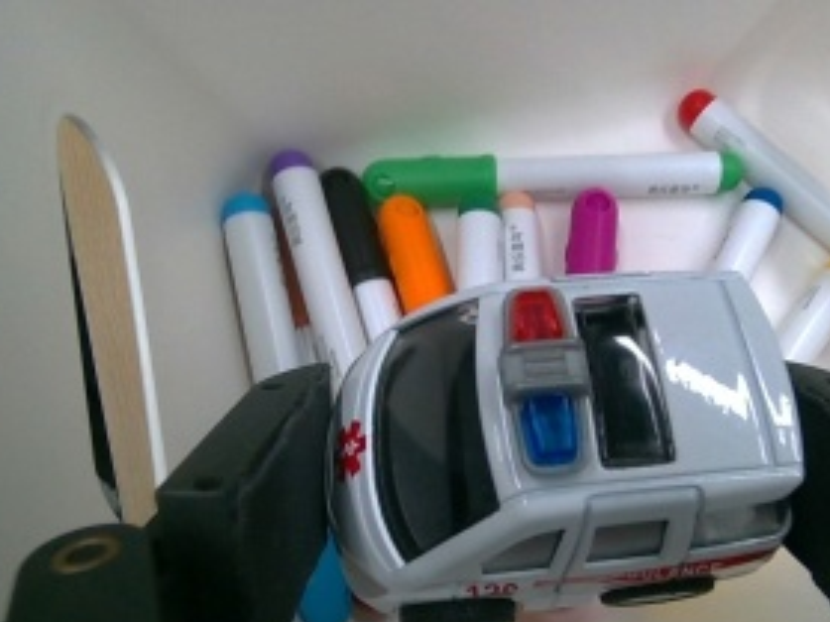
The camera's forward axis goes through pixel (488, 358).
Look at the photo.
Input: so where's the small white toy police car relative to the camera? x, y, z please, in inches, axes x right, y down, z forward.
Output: (0.4, 0.5, 3.0)
